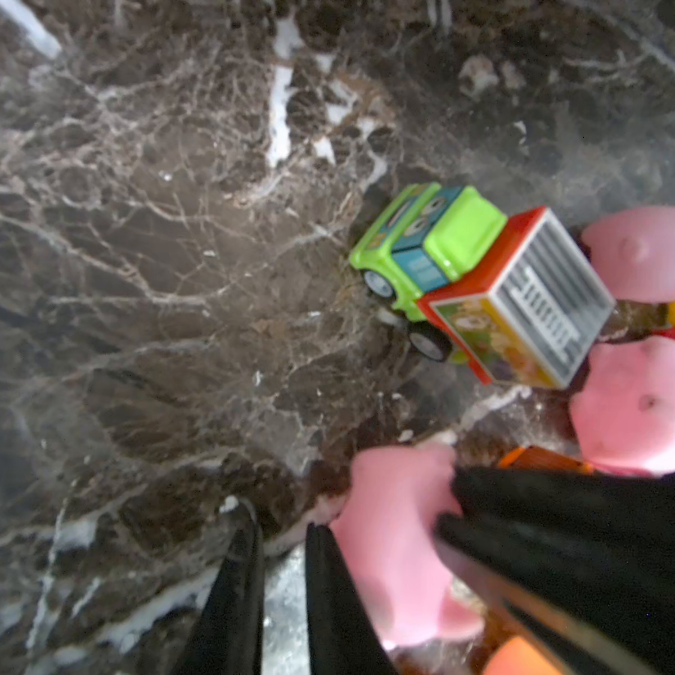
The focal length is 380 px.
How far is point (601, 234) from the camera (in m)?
0.129
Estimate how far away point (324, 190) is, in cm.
10.7
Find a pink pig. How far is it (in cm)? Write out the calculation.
Pixel: (661, 249)
Edge pixels: (657, 206), (668, 301)
Size in the image = √((668 − 657)² + (301 − 206)²) = 96 px
True size ≈ 3.0 cm
Depth = focal length × true size ÷ size in the image = 380 × 3.0 ÷ 96 = 11.9 cm
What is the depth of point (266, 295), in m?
0.101
